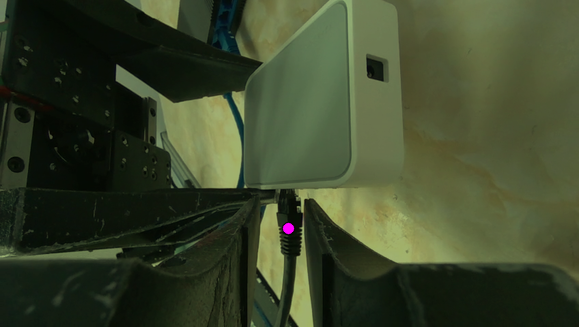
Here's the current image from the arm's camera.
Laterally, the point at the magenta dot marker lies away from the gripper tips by 0.003 m to the right.
